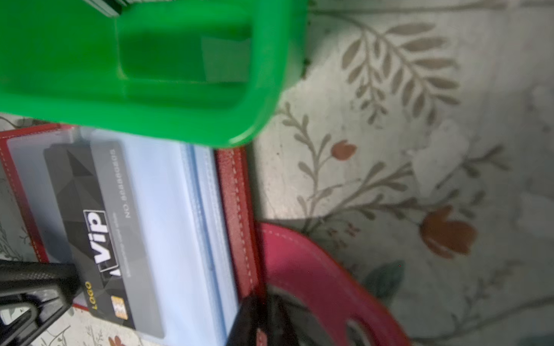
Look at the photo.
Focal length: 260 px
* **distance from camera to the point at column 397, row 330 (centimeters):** 7.3
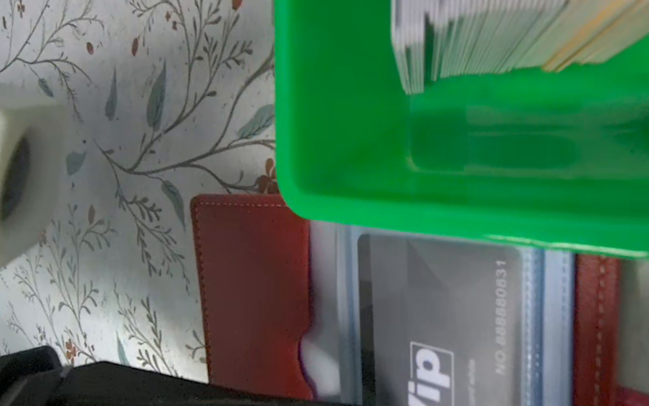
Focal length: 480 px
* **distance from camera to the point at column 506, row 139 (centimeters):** 11.9
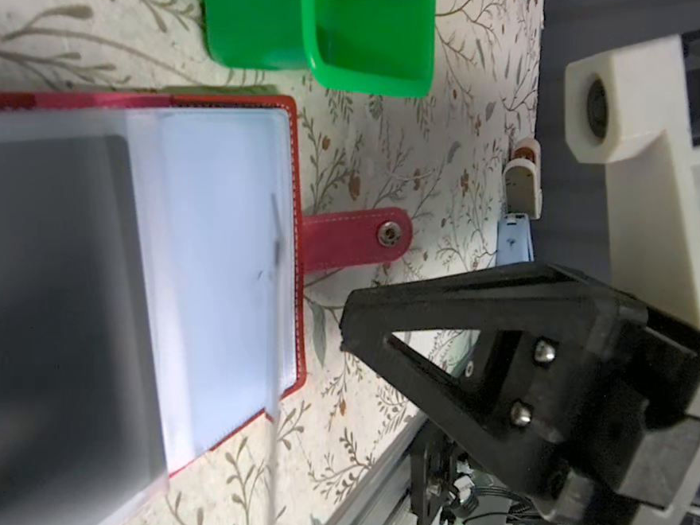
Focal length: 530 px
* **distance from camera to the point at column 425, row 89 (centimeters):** 21.1
